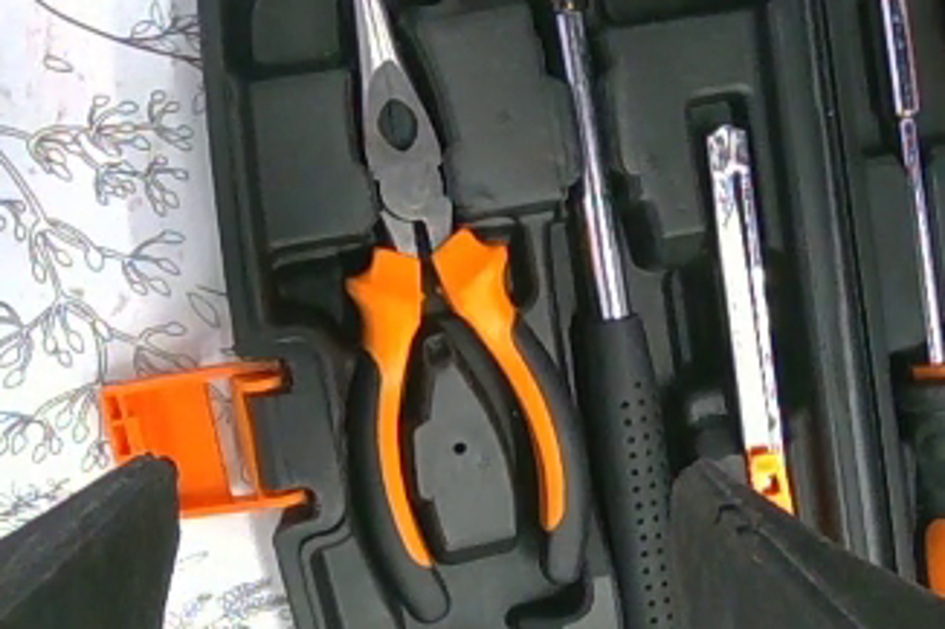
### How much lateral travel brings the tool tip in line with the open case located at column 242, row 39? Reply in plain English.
About 44 millimetres to the left, I think.

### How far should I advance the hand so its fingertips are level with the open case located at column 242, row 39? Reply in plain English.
Approximately 142 millimetres.

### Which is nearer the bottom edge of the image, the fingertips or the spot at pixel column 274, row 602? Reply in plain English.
The spot at pixel column 274, row 602 is nearer the bottom of the image than the fingertips.

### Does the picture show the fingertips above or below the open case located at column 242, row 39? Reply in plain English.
In the picture, the fingertips are below the open case located at column 242, row 39.

